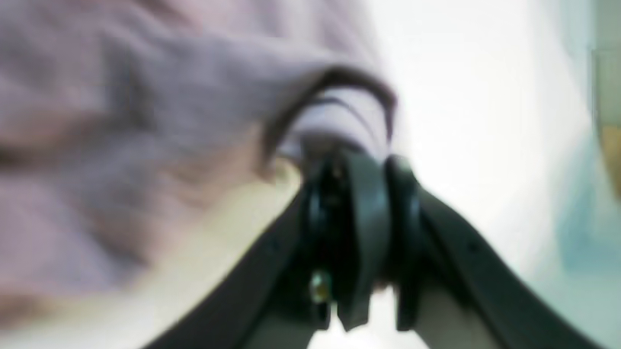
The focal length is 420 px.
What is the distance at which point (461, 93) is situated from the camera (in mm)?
374

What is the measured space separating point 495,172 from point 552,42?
0.512 feet

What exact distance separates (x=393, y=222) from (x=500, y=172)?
15.04 inches

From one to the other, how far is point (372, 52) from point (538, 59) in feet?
0.76

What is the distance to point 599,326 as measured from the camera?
41.8cm

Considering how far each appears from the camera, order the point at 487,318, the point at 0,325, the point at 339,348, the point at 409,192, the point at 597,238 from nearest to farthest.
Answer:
the point at 487,318 → the point at 409,192 → the point at 0,325 → the point at 339,348 → the point at 597,238

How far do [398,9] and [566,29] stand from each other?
0.25 meters

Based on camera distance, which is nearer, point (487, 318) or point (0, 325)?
point (487, 318)

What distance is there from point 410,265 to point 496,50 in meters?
0.36

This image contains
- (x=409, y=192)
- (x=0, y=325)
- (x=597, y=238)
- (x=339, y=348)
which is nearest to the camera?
(x=409, y=192)

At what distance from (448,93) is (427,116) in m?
0.03

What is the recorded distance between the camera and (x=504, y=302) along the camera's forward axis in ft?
0.20

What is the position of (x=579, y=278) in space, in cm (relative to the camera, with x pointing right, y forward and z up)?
(34.6, 48.2, -13.3)

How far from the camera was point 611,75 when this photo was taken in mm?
462

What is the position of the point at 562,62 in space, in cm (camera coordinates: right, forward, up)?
(28.7, 45.0, 12.9)

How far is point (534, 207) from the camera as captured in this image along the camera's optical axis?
47.3 cm

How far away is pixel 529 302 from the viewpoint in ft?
0.20

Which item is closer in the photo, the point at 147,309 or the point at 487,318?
the point at 487,318

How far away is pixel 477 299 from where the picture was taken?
64 mm

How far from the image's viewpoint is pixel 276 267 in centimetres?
8.0

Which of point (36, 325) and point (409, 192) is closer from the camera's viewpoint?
point (409, 192)

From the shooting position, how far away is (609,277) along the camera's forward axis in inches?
18.16

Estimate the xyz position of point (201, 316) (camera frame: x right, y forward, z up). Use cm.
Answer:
(-1.7, 6.9, -2.3)
